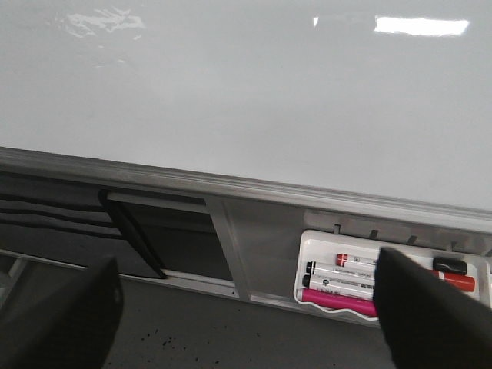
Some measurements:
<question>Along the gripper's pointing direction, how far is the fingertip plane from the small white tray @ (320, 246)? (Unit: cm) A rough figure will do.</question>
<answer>28cm</answer>
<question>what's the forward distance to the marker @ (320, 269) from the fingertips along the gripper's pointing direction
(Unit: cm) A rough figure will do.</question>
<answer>26cm</answer>
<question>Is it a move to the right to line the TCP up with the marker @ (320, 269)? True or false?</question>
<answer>True</answer>
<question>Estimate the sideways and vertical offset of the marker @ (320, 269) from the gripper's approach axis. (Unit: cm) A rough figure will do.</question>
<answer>8cm to the right and 17cm down</answer>
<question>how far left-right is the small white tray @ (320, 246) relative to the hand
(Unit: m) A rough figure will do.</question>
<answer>0.08m to the right</answer>
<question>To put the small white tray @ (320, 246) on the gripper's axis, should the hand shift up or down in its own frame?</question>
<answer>Down</answer>
